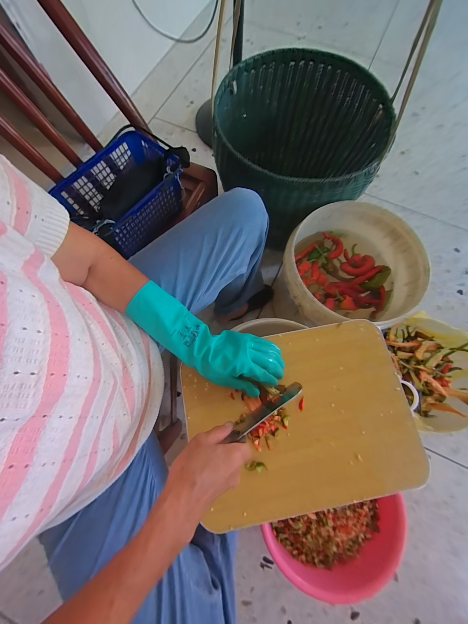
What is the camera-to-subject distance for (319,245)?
619 millimetres

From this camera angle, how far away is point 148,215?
1.691 ft

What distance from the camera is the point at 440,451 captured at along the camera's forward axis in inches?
27.77

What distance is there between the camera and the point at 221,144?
0.520m

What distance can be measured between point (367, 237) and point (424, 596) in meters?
1.019

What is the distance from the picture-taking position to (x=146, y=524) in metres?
0.204

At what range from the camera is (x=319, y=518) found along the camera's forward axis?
55.0 centimetres

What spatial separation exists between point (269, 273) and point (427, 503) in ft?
2.917

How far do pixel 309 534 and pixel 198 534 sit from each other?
32.6cm

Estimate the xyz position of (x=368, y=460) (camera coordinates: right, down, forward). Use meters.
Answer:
(0.231, 0.254, 0.375)

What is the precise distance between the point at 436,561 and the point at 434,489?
183 millimetres

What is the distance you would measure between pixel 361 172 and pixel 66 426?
2.140 feet

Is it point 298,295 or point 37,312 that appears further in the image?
point 298,295

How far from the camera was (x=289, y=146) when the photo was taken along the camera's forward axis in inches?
32.18

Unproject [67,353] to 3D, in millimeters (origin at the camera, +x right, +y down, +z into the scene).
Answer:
(-140, 35, 183)

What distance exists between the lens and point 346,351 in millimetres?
428

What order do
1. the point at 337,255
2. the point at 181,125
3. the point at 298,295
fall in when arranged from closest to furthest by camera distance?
the point at 298,295 < the point at 337,255 < the point at 181,125

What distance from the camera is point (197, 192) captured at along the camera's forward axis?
613 mm

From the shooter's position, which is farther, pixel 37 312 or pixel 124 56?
pixel 124 56

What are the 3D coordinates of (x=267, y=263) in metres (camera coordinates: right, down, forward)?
(0.133, -0.194, 0.871)

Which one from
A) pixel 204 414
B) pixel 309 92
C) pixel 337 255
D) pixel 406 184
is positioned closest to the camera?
pixel 204 414

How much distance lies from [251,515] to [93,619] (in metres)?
0.249

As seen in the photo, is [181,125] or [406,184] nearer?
[406,184]
